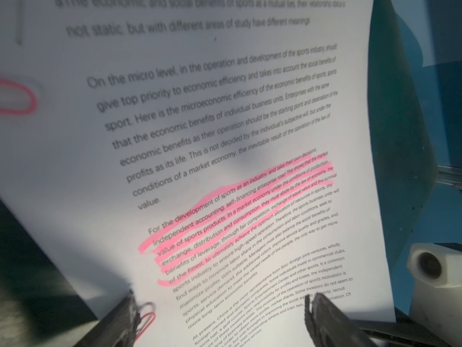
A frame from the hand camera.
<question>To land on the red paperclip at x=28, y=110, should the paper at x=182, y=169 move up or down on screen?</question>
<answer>up</answer>
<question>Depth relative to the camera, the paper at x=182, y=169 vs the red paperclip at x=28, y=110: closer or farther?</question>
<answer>farther</answer>
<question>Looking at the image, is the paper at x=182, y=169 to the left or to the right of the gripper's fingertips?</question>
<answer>left</answer>
